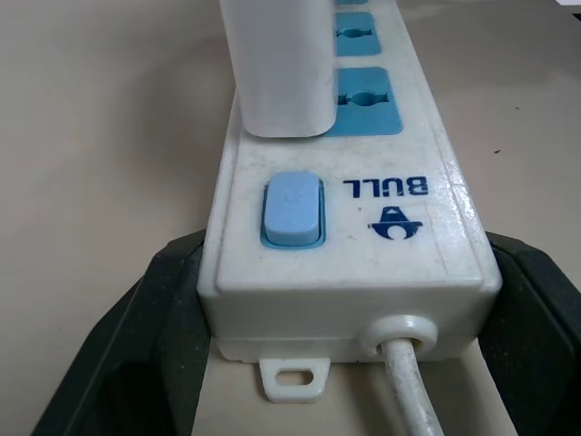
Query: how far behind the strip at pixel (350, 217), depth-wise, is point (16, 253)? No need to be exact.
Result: 34 mm
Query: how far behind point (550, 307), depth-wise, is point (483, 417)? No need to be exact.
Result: 27 mm
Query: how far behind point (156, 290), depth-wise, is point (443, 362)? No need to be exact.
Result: 29 mm
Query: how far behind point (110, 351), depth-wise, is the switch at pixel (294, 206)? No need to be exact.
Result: 22 mm
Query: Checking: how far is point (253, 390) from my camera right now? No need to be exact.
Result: 97 mm
